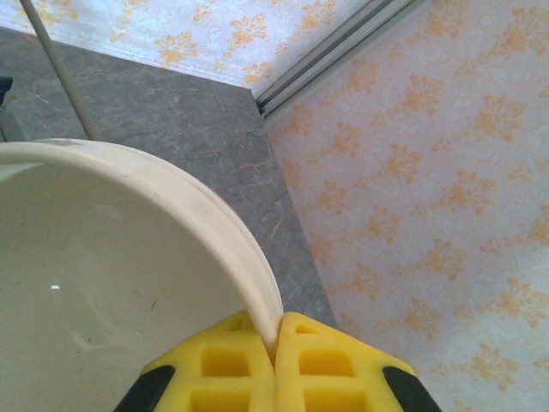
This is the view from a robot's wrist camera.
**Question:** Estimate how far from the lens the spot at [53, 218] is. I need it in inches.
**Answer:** about 4.1 in

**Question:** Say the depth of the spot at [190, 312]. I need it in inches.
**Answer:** about 4.6 in

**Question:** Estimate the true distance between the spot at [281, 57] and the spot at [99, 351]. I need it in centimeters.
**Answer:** about 47.6 cm

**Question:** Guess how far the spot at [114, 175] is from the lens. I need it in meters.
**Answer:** about 0.067 m

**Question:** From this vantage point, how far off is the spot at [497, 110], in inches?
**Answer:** about 15.5 in

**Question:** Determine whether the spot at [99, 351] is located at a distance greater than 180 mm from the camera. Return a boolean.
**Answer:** false

